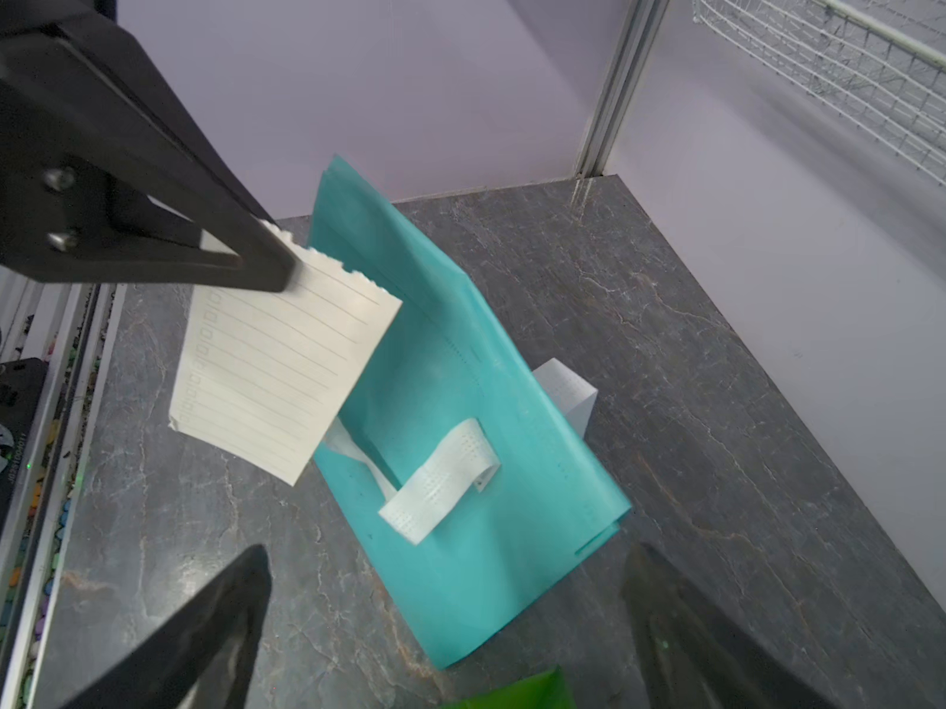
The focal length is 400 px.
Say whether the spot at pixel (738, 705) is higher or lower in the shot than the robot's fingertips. The spot at pixel (738, 705) is lower in the shot.
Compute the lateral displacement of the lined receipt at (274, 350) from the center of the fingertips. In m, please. With respect to the gripper tips, the lateral displacement of the lined receipt at (274, 350) is 0.07 metres left.
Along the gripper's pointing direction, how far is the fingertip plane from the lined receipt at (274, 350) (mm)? The remaining forward travel before the fingers are even with the lined receipt at (274, 350) is 74 millimetres.
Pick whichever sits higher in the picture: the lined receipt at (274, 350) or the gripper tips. In the picture, the lined receipt at (274, 350) appears higher than the gripper tips.
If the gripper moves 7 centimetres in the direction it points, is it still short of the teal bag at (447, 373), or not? Yes
